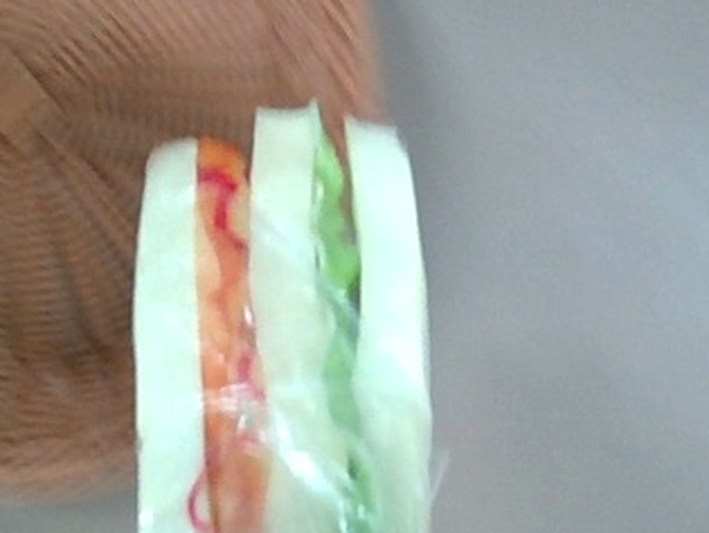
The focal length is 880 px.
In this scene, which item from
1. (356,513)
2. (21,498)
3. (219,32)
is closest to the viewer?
(356,513)

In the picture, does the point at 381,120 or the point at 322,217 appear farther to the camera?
the point at 381,120

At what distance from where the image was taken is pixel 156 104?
36.4 cm

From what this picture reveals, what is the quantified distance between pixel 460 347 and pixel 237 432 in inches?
10.71

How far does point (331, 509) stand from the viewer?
0.11 meters

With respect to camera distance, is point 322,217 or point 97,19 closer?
point 322,217

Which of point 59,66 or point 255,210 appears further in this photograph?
point 59,66

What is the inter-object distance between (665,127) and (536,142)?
0.05m

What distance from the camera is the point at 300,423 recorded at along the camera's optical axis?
0.363ft

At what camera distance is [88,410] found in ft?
1.11

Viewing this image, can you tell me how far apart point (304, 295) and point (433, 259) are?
0.26 m

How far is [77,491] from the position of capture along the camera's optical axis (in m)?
0.40

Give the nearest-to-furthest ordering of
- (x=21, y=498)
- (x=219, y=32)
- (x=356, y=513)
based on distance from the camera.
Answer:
(x=356, y=513) < (x=219, y=32) < (x=21, y=498)

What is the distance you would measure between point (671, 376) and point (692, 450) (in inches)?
1.37

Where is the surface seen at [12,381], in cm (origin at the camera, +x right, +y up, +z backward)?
(-13.5, -4.6, -35.7)

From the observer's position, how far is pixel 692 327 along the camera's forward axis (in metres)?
0.36

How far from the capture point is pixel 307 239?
0.12 metres

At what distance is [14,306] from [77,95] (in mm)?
91

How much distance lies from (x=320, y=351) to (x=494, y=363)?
27.0 centimetres

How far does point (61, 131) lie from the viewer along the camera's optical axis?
373 mm

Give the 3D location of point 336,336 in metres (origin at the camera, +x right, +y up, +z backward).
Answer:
(-0.002, -0.009, -0.115)

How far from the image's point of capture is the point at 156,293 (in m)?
0.12

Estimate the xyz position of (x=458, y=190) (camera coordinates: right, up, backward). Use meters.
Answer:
(0.044, 0.032, -0.367)
